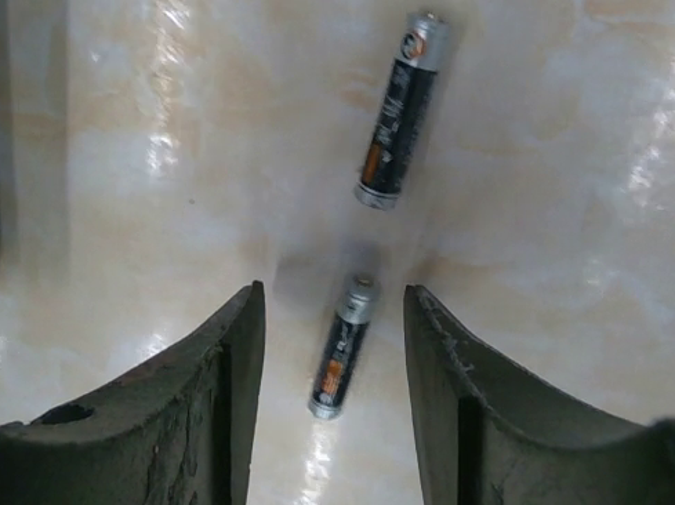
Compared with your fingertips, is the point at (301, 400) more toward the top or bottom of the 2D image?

bottom

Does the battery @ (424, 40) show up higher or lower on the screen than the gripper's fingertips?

higher

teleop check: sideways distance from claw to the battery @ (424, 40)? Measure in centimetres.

1.9 cm to the right

